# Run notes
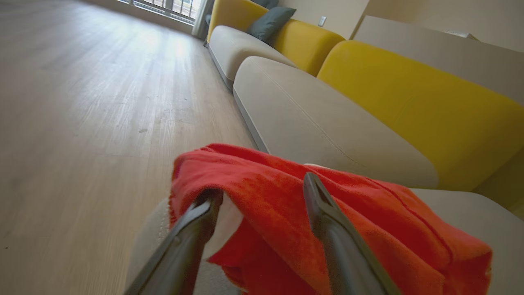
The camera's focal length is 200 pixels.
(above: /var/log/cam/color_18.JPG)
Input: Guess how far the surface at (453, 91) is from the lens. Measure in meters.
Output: 0.802 meters
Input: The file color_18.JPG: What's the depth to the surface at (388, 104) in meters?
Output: 1.002 meters
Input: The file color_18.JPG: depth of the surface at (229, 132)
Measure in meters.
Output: 1.052 meters
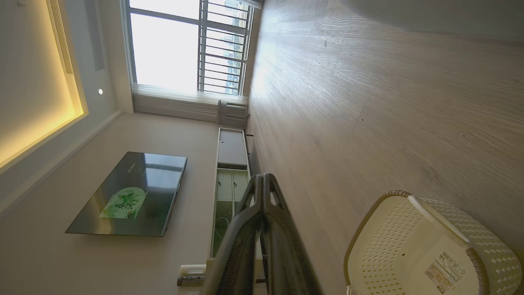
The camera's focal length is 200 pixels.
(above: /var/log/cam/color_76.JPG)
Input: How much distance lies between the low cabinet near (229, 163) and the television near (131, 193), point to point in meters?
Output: 0.996 meters
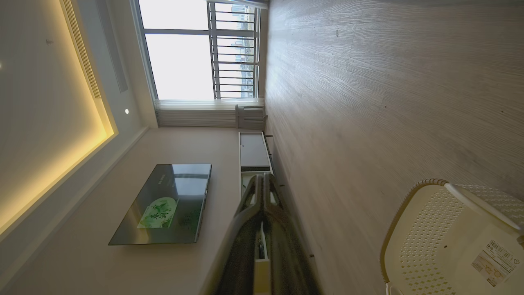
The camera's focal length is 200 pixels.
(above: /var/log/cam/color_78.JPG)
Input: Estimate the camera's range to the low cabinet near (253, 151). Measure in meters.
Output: 2.387 meters
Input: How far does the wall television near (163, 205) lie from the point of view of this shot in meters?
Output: 2.050 meters
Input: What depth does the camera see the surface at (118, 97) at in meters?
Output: 3.414 meters
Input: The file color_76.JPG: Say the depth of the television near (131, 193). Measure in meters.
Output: 1.959 meters
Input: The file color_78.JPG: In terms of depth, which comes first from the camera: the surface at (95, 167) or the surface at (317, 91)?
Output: the surface at (317, 91)
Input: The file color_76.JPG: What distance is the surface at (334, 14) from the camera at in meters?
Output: 0.953 meters
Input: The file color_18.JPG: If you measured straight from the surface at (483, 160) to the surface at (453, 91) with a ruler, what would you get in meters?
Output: 0.290 meters
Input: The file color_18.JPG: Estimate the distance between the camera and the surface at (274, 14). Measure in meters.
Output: 2.052 meters
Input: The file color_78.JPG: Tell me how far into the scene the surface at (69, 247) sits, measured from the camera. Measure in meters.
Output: 1.762 meters
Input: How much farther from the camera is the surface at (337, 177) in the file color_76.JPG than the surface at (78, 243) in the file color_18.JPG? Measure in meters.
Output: 0.405 meters
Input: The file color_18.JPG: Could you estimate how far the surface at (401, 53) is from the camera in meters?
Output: 1.368 meters
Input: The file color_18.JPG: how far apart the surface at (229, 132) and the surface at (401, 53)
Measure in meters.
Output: 1.306 meters
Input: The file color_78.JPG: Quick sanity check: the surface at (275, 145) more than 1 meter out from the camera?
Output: yep
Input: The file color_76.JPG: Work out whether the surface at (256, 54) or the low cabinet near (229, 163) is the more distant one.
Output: the surface at (256, 54)
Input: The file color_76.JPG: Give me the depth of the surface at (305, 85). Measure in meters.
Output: 1.240 meters
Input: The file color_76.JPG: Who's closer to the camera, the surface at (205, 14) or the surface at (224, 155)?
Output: the surface at (224, 155)
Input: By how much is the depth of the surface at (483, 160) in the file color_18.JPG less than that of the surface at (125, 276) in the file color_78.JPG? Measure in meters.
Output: 0.817 meters
